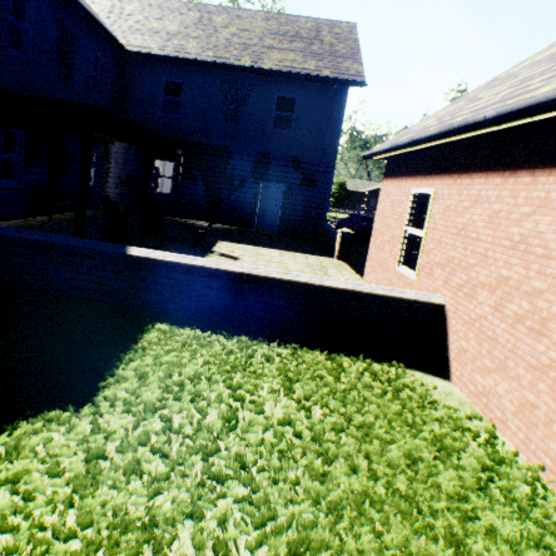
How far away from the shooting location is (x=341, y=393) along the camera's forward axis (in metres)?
4.49

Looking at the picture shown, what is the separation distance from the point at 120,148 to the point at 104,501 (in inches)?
685

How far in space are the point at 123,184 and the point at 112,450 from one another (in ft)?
54.4

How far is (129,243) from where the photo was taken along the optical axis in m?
10.3

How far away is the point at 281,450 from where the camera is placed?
341 cm

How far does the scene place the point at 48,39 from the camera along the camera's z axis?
10596mm

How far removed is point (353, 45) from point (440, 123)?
1508 cm

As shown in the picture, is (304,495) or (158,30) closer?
(304,495)

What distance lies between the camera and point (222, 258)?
10.5 metres

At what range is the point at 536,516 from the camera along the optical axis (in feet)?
10.6

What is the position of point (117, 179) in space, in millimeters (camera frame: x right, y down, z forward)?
(-7457, -4568, 17403)

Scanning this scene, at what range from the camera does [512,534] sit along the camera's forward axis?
3.10 metres

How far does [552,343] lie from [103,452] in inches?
155

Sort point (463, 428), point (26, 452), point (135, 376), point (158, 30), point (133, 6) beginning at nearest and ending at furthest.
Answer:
point (26, 452) < point (135, 376) < point (463, 428) < point (158, 30) < point (133, 6)

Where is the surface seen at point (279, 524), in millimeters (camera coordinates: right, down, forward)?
(-11, 1500, 2664)

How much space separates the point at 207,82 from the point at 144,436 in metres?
16.8

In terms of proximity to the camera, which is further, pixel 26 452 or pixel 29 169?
pixel 29 169

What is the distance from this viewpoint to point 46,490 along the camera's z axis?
256cm

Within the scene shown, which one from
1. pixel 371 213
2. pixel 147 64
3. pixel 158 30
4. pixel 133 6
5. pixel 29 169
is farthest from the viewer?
pixel 371 213

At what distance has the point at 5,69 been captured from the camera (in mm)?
9105

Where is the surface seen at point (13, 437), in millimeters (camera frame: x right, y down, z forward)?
(-1945, 1154, 2869)

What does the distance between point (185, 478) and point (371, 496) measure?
133cm
